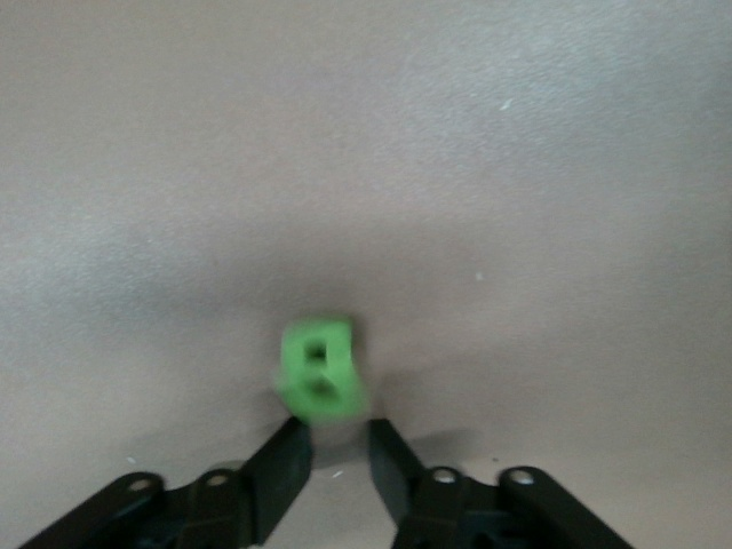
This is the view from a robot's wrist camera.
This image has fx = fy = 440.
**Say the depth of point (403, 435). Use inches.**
about 6.0 inches

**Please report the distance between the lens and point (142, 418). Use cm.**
about 15.5 centimeters

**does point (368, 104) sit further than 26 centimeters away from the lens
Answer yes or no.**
no

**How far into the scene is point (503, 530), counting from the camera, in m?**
about 0.098 meters

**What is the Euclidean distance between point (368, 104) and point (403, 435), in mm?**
about 109 millimeters

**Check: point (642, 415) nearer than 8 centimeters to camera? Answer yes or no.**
no

